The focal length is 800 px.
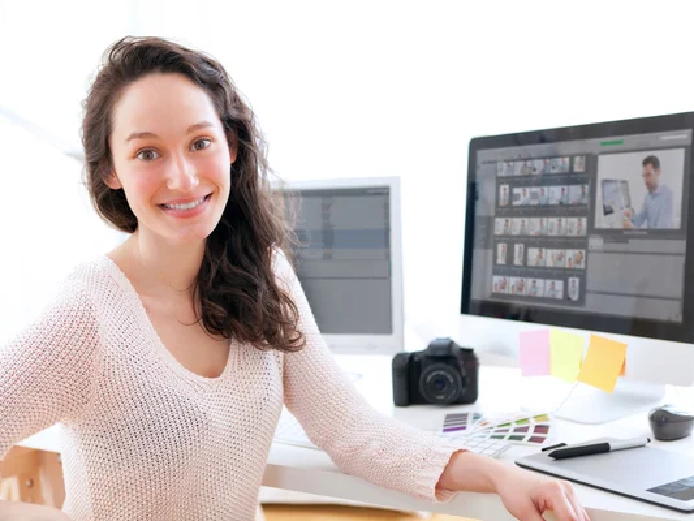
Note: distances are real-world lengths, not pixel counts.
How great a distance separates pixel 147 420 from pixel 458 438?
48cm

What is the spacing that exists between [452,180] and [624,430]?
47.2 inches

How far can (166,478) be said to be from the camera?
1040 mm

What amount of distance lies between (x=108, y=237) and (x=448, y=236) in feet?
3.50

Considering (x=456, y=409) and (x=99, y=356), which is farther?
(x=456, y=409)

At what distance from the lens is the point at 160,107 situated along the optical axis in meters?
1.06

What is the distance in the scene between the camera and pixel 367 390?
158 centimetres

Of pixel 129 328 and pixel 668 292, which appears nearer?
pixel 129 328

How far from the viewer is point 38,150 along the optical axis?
6.90 feet

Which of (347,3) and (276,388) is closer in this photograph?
(276,388)

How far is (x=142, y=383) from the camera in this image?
1036 millimetres

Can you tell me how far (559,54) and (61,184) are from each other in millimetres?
1444

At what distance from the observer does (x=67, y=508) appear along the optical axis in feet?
3.60

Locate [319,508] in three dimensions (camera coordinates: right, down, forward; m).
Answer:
(-0.05, 0.45, 1.45)

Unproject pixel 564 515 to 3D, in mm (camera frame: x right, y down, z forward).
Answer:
(253, 297, 933)

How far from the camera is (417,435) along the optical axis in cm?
113

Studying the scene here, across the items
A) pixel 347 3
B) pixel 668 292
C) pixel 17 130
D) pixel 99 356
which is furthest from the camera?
pixel 347 3

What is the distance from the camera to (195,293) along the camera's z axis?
1.21 metres

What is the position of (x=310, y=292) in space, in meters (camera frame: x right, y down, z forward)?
(-0.08, 0.07, 1.65)

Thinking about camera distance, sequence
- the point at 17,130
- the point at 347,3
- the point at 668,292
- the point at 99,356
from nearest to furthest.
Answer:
1. the point at 99,356
2. the point at 668,292
3. the point at 17,130
4. the point at 347,3

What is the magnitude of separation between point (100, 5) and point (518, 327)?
5.49 ft

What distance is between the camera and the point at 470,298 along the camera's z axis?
1.56 m

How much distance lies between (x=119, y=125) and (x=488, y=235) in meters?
0.74
